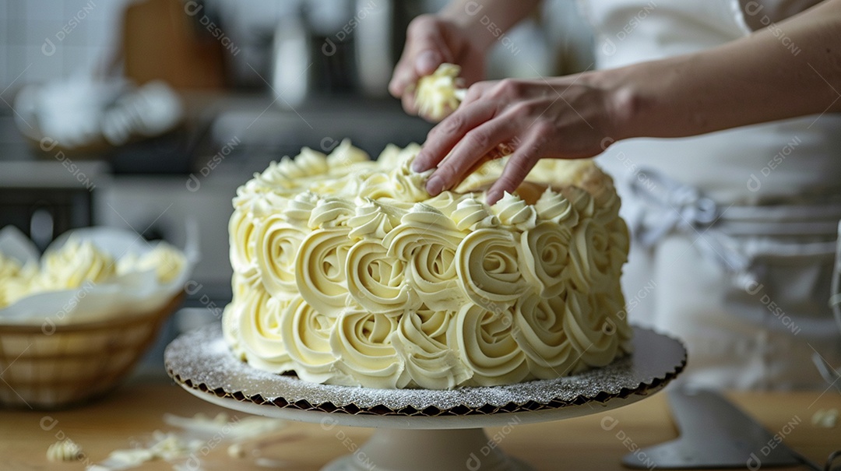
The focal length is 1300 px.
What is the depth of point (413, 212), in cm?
74.6
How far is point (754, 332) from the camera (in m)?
1.02
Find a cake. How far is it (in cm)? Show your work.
Pixel: (424, 272)
Opposite edges: (233, 268), (617, 279)
Apparent span = √((617 − 233)² + (279 − 268)²) = 384 px
Real span ≈ 22.5 cm
Depth = focal length × real span / apparent span = 1300 × 22.5 / 384 = 76.2 cm
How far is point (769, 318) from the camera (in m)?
1.01
